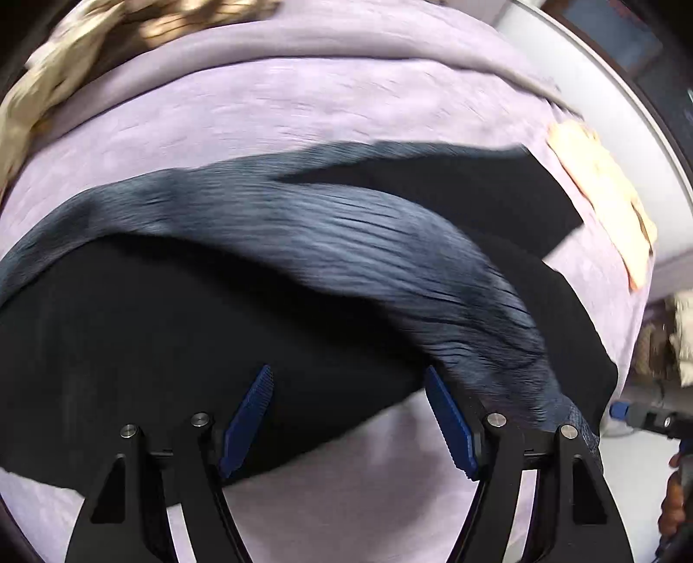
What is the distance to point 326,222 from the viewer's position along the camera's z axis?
0.313ft

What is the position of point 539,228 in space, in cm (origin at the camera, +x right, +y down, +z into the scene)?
(18.4, -6.0, 20.2)

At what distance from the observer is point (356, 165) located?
0.175 meters

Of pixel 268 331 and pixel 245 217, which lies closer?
pixel 245 217

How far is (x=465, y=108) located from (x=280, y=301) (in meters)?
0.332

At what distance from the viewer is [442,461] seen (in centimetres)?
12.3

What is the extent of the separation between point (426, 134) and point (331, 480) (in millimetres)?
279

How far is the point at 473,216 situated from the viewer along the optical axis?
0.181m

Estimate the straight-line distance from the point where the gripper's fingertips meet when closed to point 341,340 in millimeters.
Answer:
11

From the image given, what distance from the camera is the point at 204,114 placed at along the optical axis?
176 millimetres

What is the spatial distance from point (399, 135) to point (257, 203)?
174 mm

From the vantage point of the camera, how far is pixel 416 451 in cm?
12.4

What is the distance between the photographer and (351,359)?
0.133 meters

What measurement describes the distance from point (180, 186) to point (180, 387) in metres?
0.097

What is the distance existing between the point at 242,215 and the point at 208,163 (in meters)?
0.111

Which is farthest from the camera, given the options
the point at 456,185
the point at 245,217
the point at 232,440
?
the point at 456,185

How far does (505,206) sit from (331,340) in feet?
0.615

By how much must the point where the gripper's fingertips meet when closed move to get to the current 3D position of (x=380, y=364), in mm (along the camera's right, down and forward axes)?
(18, 3, 4)

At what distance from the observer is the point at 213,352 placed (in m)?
0.119

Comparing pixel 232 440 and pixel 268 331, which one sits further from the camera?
pixel 268 331

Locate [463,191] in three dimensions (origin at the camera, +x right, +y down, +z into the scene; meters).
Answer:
(0.093, -0.080, 0.188)

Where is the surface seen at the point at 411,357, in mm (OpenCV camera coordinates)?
(35, 35, 138)

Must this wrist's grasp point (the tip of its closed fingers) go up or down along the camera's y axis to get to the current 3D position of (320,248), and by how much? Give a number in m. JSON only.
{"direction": "up", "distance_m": 0.050}

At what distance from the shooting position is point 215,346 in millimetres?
120

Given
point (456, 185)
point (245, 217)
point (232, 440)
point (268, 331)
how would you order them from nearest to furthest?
1. point (232, 440)
2. point (245, 217)
3. point (268, 331)
4. point (456, 185)

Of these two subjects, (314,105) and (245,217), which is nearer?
(245,217)

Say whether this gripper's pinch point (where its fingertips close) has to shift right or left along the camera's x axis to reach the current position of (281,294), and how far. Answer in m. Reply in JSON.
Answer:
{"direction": "left", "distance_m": 0.033}
